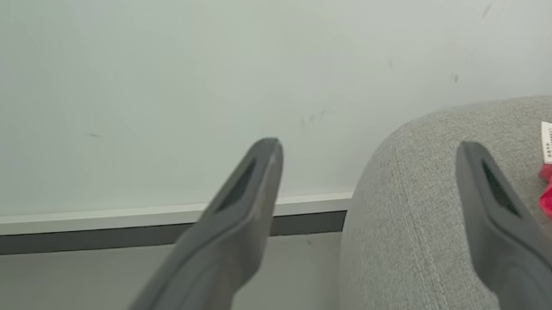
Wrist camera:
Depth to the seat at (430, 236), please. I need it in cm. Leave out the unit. 24.0
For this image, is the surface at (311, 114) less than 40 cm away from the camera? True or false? false
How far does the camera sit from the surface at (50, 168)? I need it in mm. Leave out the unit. 678
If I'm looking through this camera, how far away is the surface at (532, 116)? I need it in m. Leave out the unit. 0.292
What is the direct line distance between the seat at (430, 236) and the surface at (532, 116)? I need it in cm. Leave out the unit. 13.3
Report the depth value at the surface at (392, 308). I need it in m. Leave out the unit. 0.237
